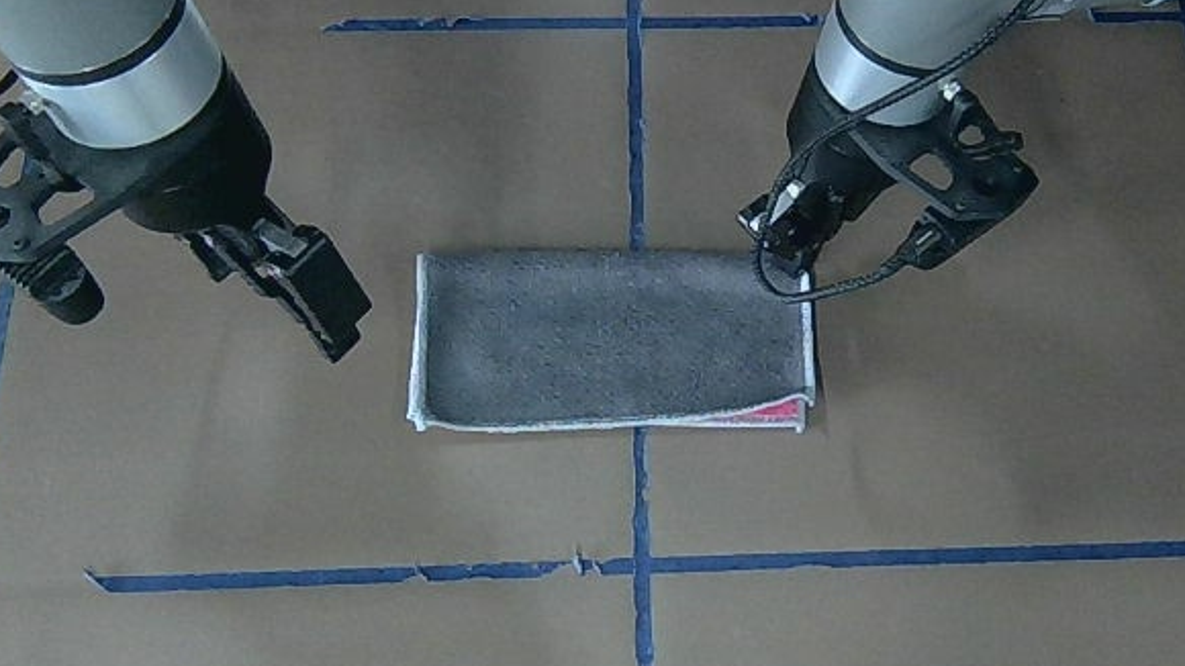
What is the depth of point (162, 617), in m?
0.811
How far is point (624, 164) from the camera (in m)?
0.950
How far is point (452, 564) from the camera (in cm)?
83.1
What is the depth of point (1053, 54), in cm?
100.5
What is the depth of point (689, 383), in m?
0.874
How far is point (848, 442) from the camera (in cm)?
87.6
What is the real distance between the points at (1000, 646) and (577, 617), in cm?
24.6
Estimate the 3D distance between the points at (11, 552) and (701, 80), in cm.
52.9
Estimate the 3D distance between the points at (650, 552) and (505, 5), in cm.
41.9
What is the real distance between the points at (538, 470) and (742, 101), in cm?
30.2
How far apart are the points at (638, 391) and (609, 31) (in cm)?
28.2
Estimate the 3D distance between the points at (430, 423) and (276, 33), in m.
0.325
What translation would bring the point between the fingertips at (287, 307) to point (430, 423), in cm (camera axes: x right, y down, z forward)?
5.6, 6.4, 9.7
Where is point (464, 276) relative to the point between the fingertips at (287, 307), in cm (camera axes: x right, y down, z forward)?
7.0, -2.8, 13.0
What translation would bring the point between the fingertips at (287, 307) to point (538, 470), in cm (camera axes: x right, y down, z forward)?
12.2, 9.3, 9.3
